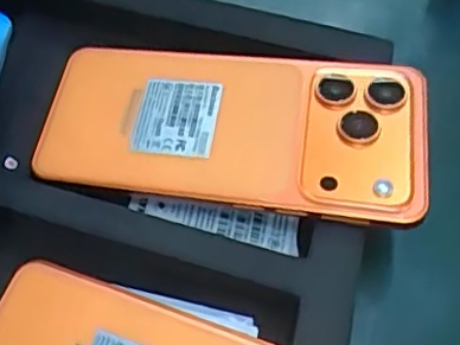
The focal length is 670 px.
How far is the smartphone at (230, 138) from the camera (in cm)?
29.3
